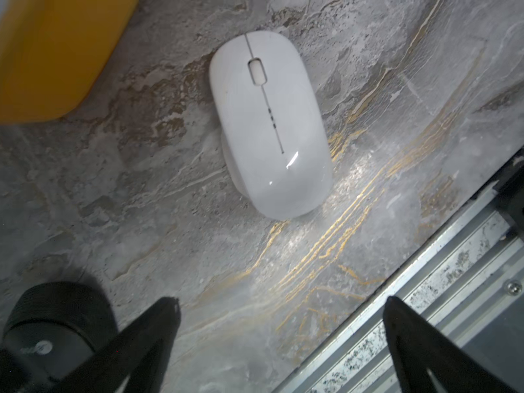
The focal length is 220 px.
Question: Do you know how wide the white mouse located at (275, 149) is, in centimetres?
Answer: 6.2 centimetres

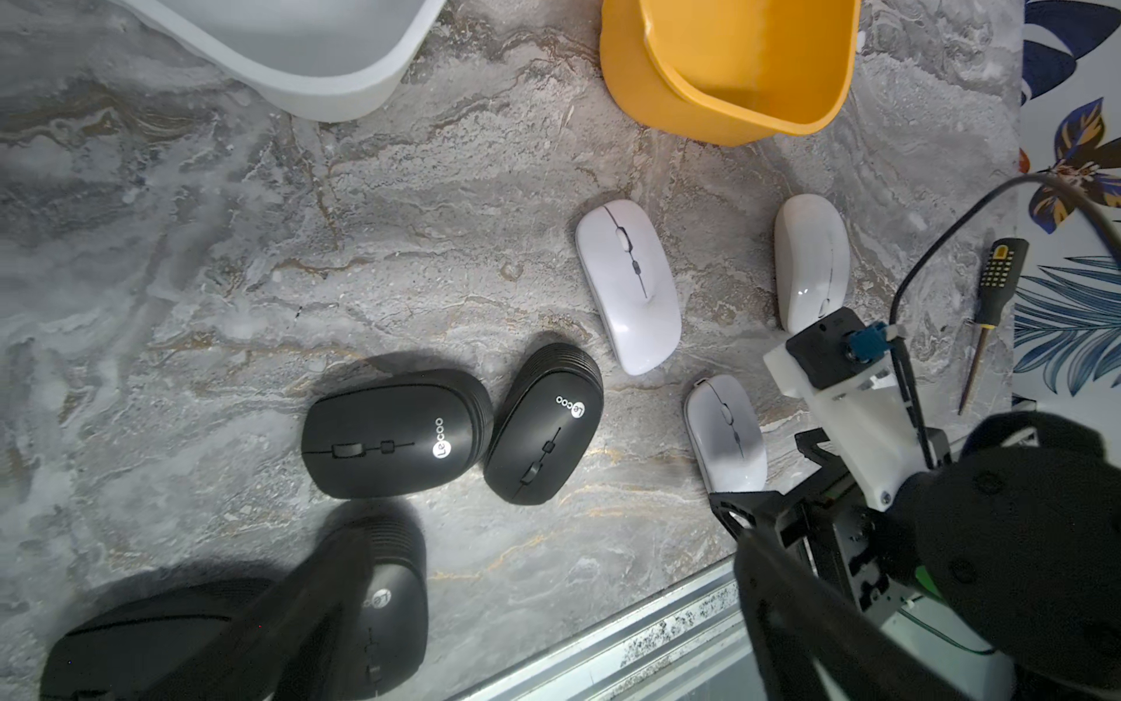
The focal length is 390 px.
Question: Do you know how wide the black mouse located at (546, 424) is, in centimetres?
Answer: 5.7 centimetres

